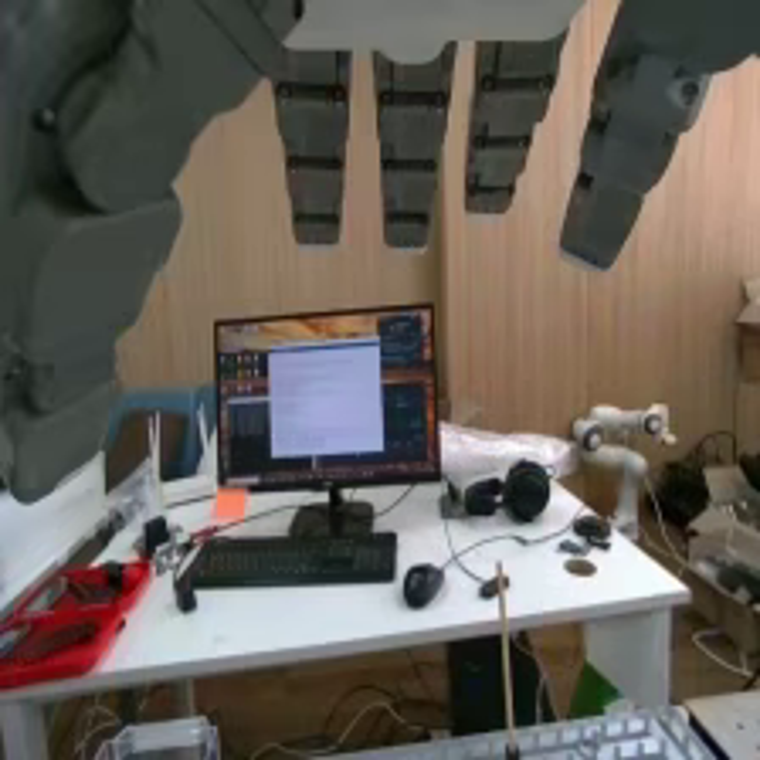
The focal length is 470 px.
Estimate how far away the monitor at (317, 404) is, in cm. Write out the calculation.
True span ≈ 52.4 cm
Endpoints: (219, 409), (436, 400)
Span in pixels = √((436 − 219)² + (409 − 400)²) = 217 px
Distance = focal length × true span / span in pixels = 470 × 52.4 / 217 = 113.5 cm
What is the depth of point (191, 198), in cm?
261.7
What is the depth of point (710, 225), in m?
2.836
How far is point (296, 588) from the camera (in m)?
0.900
